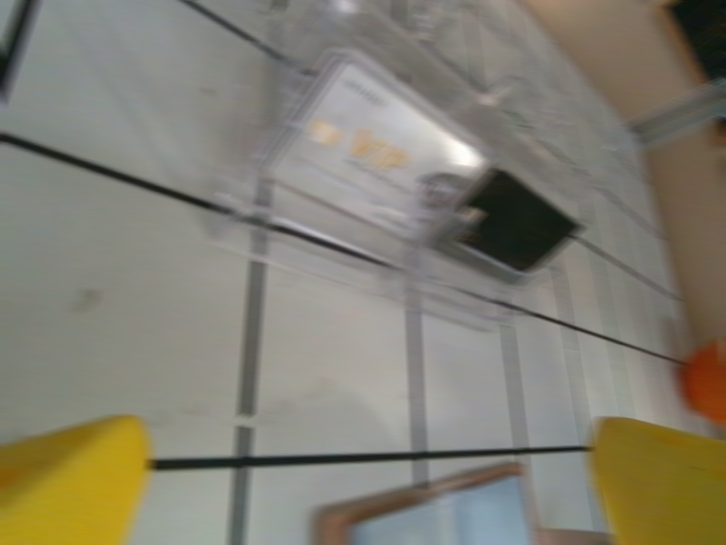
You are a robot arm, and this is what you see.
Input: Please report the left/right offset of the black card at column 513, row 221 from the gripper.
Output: 80 millimeters right
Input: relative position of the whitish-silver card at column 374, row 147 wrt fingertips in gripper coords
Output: 4 millimeters right, 37 millimeters up, 120 millimeters forward
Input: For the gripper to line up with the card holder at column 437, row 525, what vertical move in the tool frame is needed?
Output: 130 millimeters down
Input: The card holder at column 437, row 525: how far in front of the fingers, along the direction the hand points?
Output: Around 70 millimeters
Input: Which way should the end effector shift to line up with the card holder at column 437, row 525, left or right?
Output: Right
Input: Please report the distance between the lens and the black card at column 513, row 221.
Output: Around 242 millimeters
